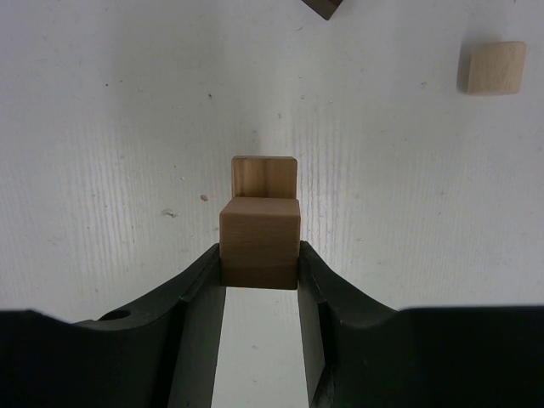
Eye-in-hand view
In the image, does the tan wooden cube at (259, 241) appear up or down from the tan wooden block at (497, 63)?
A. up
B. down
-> B. down
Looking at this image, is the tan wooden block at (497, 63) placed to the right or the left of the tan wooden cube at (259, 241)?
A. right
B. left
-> A. right
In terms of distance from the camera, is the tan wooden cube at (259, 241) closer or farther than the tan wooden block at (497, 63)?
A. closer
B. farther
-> A. closer
